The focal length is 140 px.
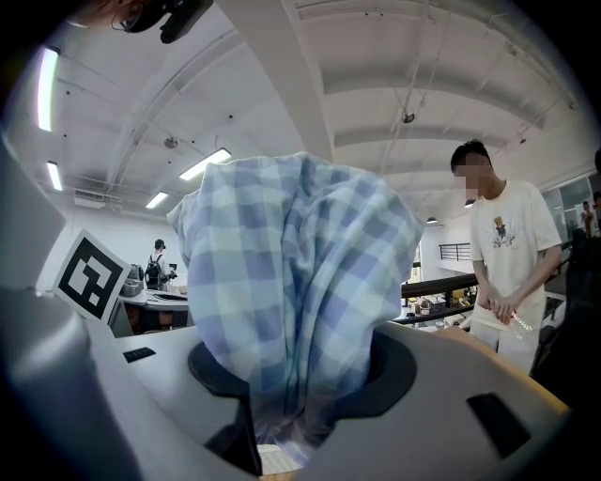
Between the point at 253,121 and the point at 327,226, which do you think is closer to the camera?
the point at 327,226

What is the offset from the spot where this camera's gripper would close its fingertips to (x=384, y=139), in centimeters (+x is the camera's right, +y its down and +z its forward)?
(176.4, -225.8, 230.0)

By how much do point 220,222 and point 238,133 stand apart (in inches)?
119.06

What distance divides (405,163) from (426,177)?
1.159 m

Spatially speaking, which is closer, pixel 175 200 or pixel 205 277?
pixel 205 277

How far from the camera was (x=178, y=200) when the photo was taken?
12.294 feet

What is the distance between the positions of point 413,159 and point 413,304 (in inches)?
260.42

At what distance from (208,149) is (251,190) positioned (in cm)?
343.0

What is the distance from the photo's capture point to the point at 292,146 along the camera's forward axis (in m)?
2.636

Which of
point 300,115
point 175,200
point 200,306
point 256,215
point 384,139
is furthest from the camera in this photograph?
point 175,200

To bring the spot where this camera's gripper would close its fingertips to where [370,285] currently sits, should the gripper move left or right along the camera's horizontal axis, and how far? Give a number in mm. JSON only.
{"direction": "right", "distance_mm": 42}

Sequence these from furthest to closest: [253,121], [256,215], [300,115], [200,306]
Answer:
[253,121], [300,115], [256,215], [200,306]

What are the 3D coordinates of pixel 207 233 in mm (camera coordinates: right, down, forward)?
(-49, -4, 65)

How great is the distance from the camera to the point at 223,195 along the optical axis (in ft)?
0.238

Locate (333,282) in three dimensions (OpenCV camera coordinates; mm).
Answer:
(17, 22, 73)

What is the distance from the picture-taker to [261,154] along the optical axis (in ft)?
9.064

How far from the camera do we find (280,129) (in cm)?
215.3

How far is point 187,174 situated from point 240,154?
4.018 ft

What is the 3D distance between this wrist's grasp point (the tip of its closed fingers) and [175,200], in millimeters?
5661

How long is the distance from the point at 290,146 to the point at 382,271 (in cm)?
327.9

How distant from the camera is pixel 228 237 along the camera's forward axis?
0.067 metres

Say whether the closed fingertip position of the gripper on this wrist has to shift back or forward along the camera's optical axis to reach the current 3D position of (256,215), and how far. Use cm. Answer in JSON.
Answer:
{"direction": "back", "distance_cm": 3.0}

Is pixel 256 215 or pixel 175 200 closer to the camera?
pixel 256 215

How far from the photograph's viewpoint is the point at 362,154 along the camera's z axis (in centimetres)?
308.5

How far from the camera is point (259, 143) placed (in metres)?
2.419

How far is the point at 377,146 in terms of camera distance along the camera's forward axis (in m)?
2.748

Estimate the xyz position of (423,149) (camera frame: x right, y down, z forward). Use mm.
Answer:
(3077, -2359, 2587)
